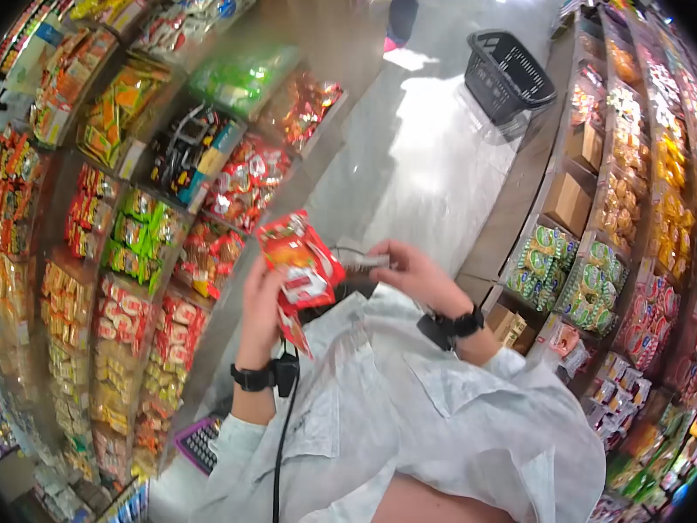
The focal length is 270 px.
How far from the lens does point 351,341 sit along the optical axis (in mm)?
423

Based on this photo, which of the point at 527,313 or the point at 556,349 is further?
the point at 527,313

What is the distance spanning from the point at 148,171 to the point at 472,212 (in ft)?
5.099

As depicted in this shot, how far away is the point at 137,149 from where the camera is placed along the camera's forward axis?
0.443 m

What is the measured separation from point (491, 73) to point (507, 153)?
533 millimetres

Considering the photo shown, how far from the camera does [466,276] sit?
133.6 centimetres

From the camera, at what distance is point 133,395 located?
69.1 centimetres

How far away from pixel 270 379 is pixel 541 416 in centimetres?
36.4

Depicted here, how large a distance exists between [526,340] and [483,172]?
1039 millimetres

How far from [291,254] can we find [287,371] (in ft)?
0.547

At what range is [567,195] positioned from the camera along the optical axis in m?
0.753

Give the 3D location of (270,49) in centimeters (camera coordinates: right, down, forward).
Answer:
(-22.6, -62.8, 58.2)

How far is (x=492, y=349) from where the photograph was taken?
0.387m

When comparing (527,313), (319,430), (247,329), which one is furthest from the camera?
(527,313)

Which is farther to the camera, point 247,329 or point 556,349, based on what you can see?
point 556,349

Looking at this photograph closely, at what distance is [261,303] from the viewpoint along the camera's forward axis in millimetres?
328

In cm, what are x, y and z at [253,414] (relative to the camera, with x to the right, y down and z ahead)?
(-14.0, 22.6, 33.2)

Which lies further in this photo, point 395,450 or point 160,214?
point 160,214

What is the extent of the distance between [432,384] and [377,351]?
113mm

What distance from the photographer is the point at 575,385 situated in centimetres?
60.5

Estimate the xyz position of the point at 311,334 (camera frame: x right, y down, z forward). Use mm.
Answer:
(-71, 141, 507)

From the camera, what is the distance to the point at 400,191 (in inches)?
54.84

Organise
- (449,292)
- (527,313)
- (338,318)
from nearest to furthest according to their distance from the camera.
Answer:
(449,292), (338,318), (527,313)
